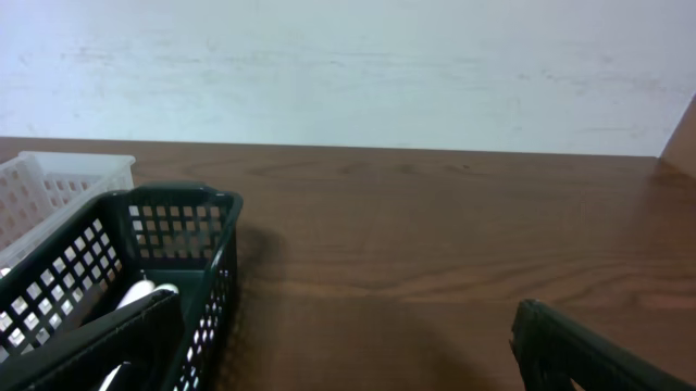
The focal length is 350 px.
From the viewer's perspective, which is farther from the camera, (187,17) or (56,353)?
(187,17)

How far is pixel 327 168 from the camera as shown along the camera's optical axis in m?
0.547

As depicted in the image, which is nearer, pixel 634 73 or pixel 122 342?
pixel 122 342

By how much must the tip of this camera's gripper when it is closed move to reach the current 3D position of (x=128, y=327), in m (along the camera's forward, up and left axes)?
(-0.018, 0.005, 0.047)

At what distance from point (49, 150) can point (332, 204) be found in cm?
48.7

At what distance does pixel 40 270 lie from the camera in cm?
23.8

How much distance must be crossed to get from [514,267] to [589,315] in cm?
7.5

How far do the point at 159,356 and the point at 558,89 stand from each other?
2.096ft

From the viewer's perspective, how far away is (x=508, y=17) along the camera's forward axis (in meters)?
0.497

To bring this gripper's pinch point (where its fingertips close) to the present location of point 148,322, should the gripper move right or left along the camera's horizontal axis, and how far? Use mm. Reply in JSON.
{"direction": "left", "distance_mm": 46}

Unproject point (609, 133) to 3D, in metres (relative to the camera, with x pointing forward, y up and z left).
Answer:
(0.595, 0.104, -0.451)

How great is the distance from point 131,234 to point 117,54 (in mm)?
351

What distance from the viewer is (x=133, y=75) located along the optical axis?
0.541 metres

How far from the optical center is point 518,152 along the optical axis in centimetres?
61.7

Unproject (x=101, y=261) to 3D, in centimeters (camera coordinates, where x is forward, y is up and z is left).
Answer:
(31.0, -6.0, 21.6)

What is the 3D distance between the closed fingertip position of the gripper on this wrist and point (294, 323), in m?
0.223

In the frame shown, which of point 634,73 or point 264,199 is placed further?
point 634,73

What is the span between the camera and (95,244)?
0.998 ft

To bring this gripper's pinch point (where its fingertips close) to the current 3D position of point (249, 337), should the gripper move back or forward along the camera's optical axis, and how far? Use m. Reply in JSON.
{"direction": "forward", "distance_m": 0.191}

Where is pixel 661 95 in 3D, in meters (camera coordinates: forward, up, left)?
(0.561, 0.159, -0.508)

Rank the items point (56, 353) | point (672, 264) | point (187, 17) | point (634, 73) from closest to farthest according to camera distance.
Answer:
point (56, 353), point (672, 264), point (187, 17), point (634, 73)

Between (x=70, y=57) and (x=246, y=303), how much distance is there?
1.629ft

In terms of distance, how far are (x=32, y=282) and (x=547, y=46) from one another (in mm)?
646

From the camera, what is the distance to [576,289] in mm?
340

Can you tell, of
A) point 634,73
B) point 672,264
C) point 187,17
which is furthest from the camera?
point 634,73

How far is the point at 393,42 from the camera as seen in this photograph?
1.667 feet

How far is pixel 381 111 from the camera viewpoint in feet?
1.875
